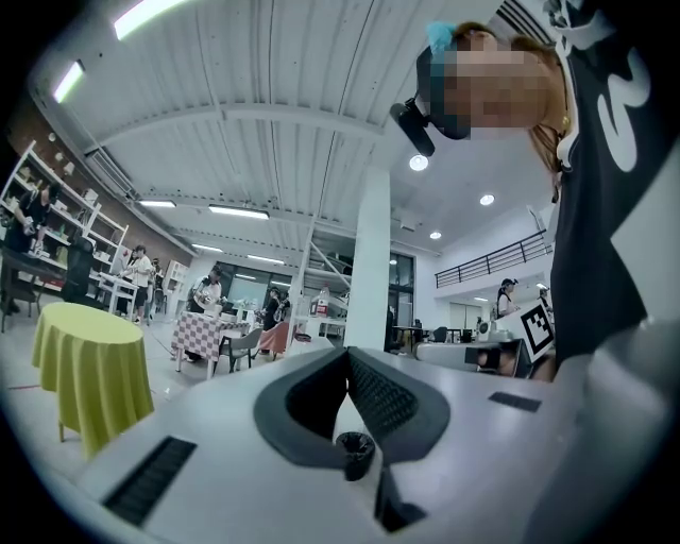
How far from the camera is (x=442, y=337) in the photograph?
3.767m

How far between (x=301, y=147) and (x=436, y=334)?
4.975 meters

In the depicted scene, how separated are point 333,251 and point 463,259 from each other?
6938 millimetres

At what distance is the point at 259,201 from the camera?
8.959ft

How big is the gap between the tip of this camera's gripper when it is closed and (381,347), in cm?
116.5

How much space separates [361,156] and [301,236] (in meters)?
2.605

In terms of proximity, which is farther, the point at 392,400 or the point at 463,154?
the point at 463,154

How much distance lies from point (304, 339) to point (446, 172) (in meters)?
5.435

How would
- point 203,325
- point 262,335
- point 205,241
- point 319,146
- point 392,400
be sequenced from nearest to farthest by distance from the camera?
point 392,400 → point 203,325 → point 319,146 → point 262,335 → point 205,241

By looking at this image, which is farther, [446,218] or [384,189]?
[446,218]

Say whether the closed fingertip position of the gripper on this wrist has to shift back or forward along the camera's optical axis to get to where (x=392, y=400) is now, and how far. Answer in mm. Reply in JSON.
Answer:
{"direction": "back", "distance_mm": 48}

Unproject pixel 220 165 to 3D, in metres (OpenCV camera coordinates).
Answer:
(-1.895, -1.629, 1.874)

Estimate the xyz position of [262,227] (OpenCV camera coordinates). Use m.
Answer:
(-1.973, -1.042, 3.684)

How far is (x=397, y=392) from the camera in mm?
60

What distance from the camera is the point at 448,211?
17.031ft

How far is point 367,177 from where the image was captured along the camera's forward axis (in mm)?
1566

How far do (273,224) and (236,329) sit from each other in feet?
8.188

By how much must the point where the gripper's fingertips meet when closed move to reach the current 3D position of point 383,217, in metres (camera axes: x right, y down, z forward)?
(0.370, -0.543, 1.320)

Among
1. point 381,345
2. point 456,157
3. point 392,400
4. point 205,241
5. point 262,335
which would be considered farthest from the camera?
point 205,241

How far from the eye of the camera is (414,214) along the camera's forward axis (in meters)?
5.704

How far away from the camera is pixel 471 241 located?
19.511 feet

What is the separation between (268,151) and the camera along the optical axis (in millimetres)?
1726

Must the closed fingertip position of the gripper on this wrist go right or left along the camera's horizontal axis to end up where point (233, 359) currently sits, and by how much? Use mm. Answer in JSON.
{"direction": "left", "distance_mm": 1247}

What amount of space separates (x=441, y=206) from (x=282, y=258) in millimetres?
5787

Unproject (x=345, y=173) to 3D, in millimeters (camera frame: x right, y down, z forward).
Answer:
(47, -1334, 2031)

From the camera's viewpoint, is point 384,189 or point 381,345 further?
point 384,189

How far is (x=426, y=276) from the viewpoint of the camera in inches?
293.47
